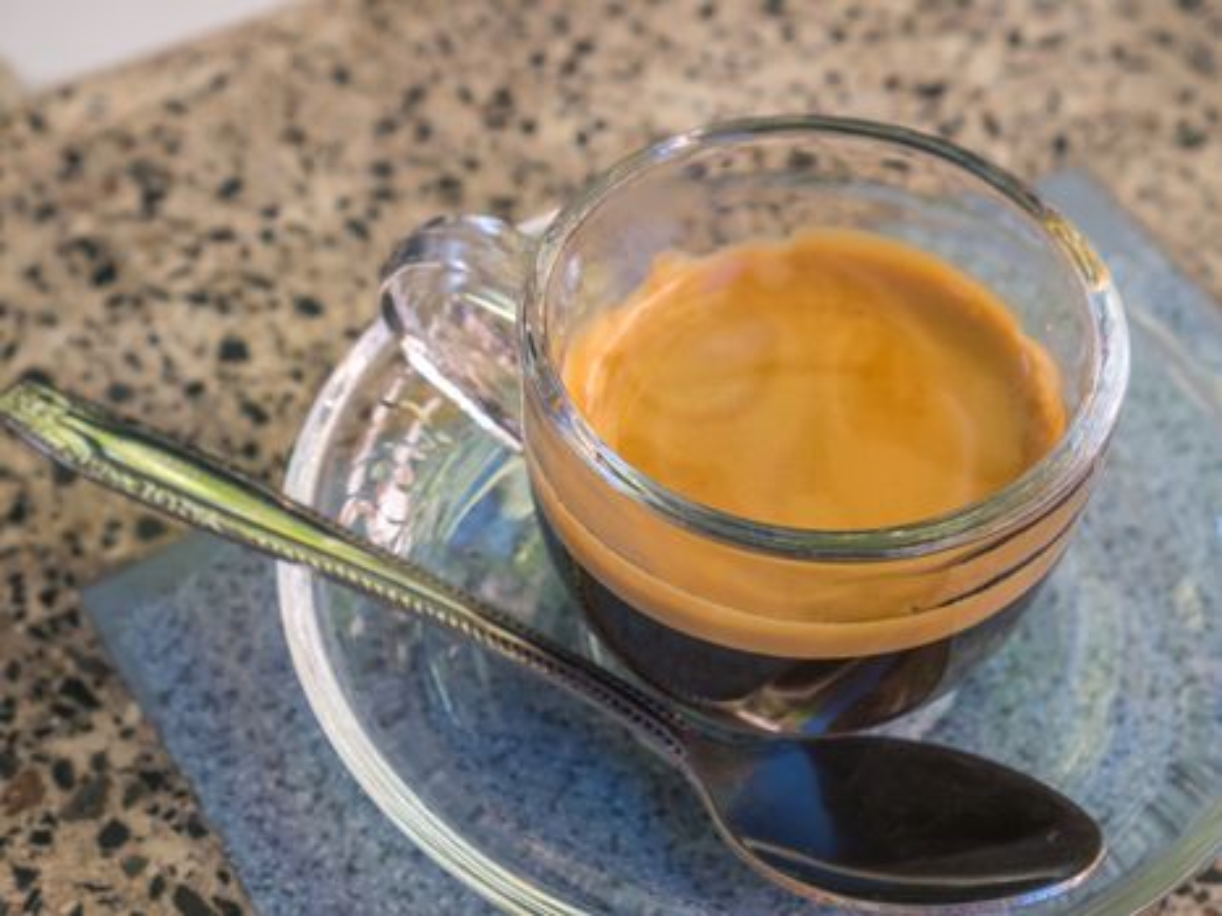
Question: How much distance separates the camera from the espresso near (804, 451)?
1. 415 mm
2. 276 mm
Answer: 2. 276 mm

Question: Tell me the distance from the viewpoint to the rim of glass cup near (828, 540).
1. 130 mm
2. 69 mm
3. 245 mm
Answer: 3. 245 mm

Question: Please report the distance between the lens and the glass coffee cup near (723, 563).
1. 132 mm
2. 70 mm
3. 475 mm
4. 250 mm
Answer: 4. 250 mm

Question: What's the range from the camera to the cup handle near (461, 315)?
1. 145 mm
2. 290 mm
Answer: 2. 290 mm

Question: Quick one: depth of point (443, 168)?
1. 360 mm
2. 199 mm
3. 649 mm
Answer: 1. 360 mm

